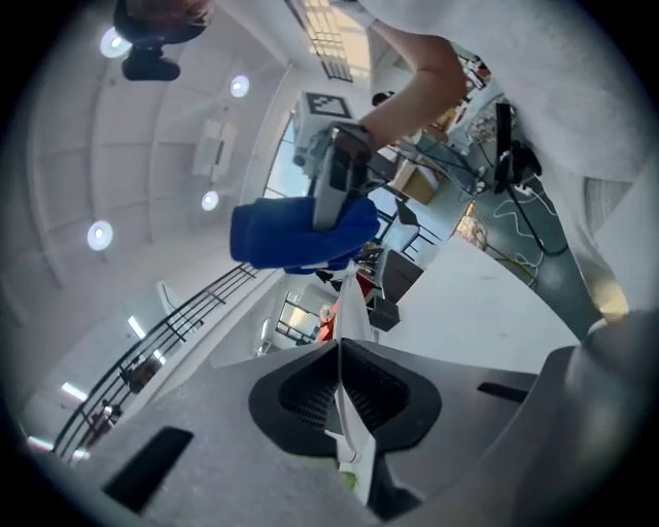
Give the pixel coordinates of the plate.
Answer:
(346, 304)

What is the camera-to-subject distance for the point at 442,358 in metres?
0.309

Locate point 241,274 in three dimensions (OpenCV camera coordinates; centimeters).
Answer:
(-295.4, 33.3, 450.1)

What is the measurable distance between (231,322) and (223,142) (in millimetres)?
4228

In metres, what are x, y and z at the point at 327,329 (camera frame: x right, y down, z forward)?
(-0.102, 0.957, 2.153)

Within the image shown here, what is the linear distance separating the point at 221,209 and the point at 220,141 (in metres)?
3.151

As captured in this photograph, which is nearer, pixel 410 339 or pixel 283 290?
pixel 410 339

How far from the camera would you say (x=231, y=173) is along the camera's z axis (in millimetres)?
4104

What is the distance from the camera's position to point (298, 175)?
471.9 centimetres

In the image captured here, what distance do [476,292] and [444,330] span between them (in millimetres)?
131

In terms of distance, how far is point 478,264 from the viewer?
1.102 ft

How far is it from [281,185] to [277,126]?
2.076m

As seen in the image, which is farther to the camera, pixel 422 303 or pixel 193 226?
pixel 193 226

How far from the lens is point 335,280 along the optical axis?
5509 mm

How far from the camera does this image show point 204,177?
3.473m

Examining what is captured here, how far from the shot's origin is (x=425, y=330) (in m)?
0.422

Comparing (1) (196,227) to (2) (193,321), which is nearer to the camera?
(2) (193,321)

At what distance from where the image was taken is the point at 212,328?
258.6 cm
